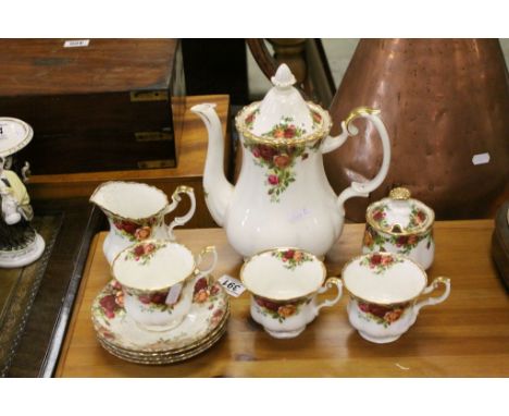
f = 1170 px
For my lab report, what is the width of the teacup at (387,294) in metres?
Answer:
Around 0.11 m
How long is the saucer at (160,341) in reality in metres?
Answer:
Around 0.14 m
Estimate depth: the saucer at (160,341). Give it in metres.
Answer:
Around 1.19 m
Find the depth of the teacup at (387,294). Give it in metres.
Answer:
Around 1.22 m
